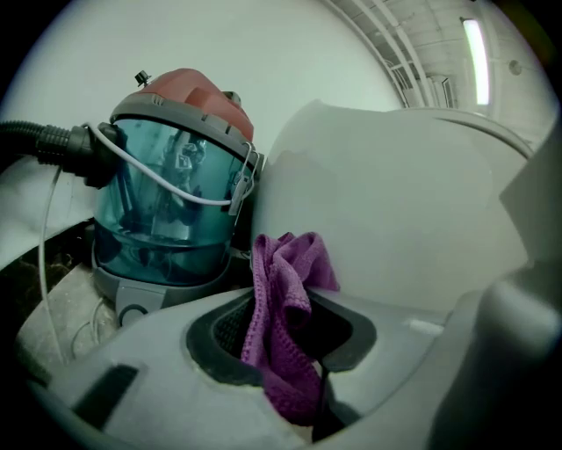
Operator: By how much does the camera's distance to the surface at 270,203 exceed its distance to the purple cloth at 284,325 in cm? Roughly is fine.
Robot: around 19 centimetres
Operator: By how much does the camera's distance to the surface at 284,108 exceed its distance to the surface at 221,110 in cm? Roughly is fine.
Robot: around 39 centimetres
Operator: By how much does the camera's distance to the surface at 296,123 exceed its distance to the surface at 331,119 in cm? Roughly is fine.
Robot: around 9 centimetres
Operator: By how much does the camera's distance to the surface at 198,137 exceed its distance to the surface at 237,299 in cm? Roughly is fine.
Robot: around 4 centimetres
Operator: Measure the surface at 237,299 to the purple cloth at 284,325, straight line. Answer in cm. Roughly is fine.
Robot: around 4 centimetres
